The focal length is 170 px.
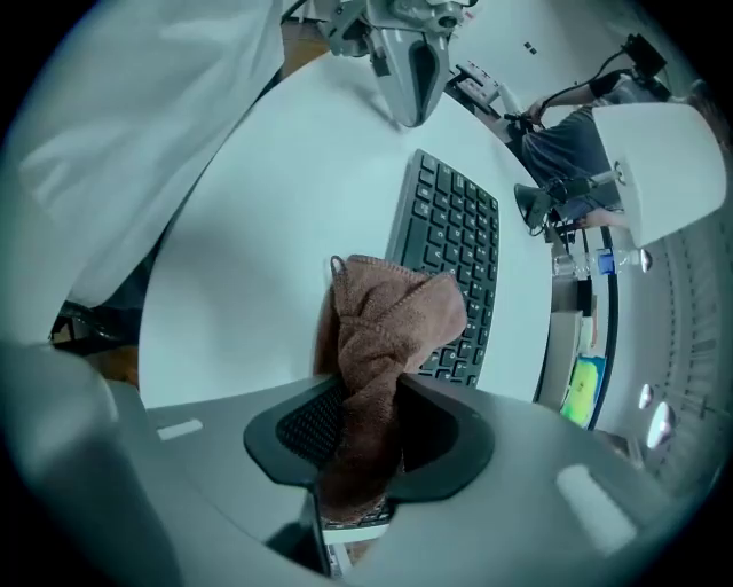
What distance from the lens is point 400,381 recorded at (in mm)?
96

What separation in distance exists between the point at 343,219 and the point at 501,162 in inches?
13.91

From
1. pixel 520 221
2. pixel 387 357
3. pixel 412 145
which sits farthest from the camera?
pixel 520 221

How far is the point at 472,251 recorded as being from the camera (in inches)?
6.03

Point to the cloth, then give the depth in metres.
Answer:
(391,333), 0.109 metres

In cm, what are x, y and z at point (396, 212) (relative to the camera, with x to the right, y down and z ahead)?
(2.5, -7.0, 14.7)

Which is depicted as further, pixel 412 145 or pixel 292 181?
pixel 412 145

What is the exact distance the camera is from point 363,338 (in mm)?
105

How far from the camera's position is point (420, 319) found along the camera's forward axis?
11.6 cm

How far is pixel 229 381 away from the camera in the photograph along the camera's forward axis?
97 mm

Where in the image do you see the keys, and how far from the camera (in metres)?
(458, 265), 0.146 metres

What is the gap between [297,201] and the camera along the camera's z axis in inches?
4.69

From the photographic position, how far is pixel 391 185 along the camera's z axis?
14.7 centimetres

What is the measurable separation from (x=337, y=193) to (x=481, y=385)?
26.9cm

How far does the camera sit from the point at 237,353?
10.1 cm

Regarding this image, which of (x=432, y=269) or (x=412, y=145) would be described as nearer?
(x=432, y=269)

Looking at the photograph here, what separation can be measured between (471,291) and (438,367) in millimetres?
75

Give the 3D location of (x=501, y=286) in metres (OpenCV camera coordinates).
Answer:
(0.178, -0.005, 0.199)

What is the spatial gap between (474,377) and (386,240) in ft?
0.523
